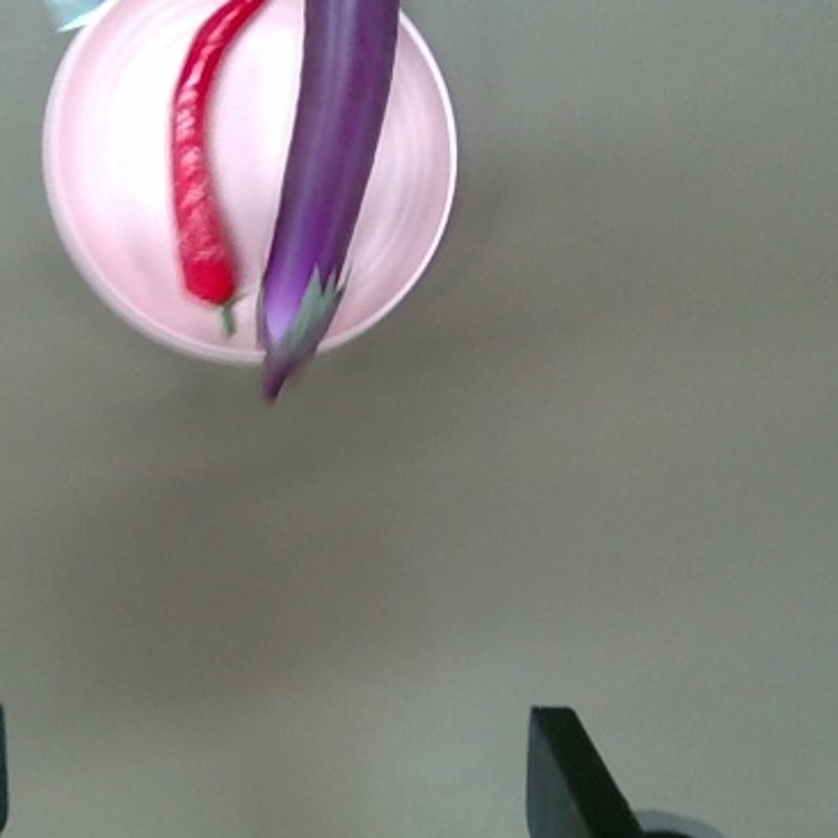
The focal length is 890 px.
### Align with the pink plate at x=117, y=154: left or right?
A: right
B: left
B

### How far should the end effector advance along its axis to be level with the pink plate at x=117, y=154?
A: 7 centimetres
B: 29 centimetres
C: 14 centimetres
B

